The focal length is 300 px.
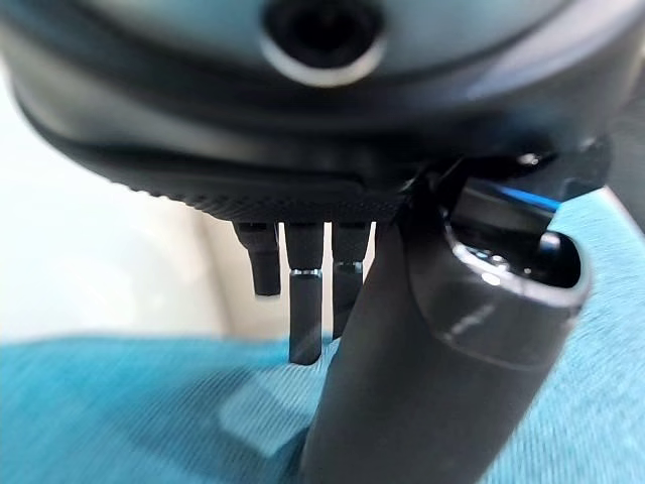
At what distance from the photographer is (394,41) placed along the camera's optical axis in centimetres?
4.3

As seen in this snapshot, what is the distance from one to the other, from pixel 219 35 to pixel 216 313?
1.024ft

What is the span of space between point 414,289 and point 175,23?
5.8 cm

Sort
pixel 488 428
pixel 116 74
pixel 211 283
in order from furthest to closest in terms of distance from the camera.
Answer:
pixel 211 283
pixel 488 428
pixel 116 74

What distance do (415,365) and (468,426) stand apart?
0.018 metres

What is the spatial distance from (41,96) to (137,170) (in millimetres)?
17

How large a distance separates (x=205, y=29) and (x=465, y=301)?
60 millimetres

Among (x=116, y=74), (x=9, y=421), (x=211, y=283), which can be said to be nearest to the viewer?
(x=116, y=74)

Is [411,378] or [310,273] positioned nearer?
[411,378]

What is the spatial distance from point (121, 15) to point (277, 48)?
0.020 m

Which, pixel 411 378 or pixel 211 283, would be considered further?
pixel 211 283

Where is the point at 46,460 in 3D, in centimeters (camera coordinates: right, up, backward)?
(-10.8, -7.7, -11.1)

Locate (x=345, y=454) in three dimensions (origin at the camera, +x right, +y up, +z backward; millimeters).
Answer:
(2, -58, -89)

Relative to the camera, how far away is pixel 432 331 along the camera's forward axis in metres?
0.062

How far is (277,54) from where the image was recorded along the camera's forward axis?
4.5 cm

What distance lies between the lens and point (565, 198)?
0.064 meters

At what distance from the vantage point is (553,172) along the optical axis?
0.060 m

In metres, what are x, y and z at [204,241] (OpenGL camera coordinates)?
(-0.149, 0.013, -0.343)

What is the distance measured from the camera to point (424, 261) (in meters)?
0.062

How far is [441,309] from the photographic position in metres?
0.061

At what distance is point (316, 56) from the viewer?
45 mm

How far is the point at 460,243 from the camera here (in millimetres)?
63
